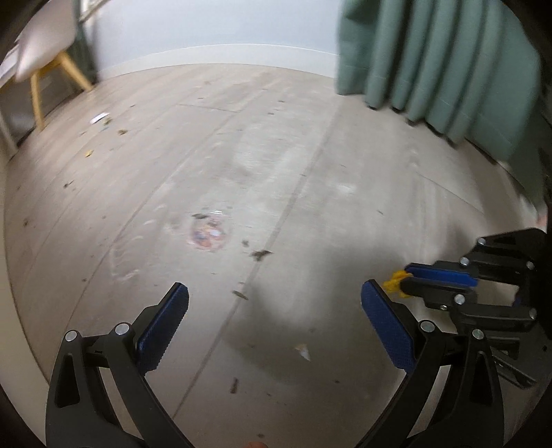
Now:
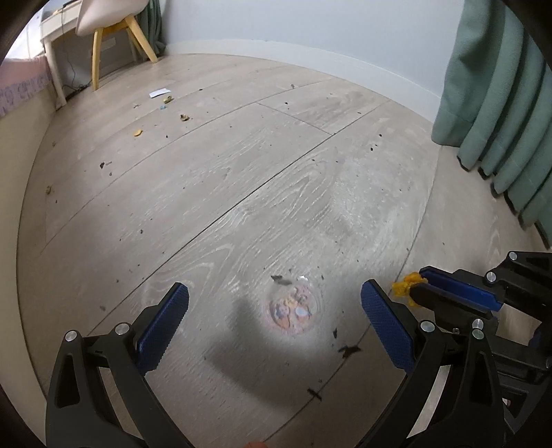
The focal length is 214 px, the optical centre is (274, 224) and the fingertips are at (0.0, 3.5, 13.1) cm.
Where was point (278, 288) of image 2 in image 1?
[198, 221]
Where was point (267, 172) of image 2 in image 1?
[186, 151]
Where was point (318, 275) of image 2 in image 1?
[225, 206]
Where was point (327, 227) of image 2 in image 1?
[230, 175]
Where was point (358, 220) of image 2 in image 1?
[256, 164]
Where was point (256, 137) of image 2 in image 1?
[177, 130]
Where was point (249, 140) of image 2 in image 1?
[172, 133]
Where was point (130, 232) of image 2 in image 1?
[96, 221]
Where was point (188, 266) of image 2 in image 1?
[137, 227]
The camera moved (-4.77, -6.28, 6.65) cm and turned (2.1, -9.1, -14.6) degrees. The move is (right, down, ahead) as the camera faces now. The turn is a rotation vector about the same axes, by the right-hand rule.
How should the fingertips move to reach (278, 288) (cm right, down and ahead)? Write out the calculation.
In image 1: (198, 221)
Lens distortion: small
With the camera's turn undone = (198, 221) rotated by (-2.1, 9.1, 14.6) degrees = (236, 215)
Shift in y = 215 − 288 = -73 px
Pixels from centre = 215 − 224 = -9 px
Depth = (focal length × move down − pixels from centre × move ahead) / shift = (214 × (-6.28) − (-9) × 6.65) / (-73) = (-1343.92 − (-59.85)) / (-73) = -1284.07 / (-73) = 17.6 cm
Right of the camera ≈ 0.3 cm
Down from the camera ≈ 5.4 cm
From the fingertips = (right, down, depth) − fingertips = (0.3, 5.4, 17.6) − (0.0, 3.5, 13.1) = (0.3, 1.9, 4.5) cm
Between the fingers? no
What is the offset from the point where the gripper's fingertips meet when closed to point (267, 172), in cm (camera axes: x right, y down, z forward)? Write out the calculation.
In image 1: (186, 151)
Lens distortion: too large to triangulate
Estimated depth ≈ 24.5 cm
Right of the camera = (x − centre x) × depth / focal length = (267 − 274) × 24.5 / 214 = -0.8 cm
Down from the camera = (y − centre y) × depth / focal length = (172 − 224) × 24.5 / 214 = -6.0 cm
From the fingertips = (right, down, depth) − fingertips = (-0.8, -6.0, 24.5) − (0.0, 3.5, 13.1) = (-0.8, -9.5, 11.4) cm
Between the fingers? no
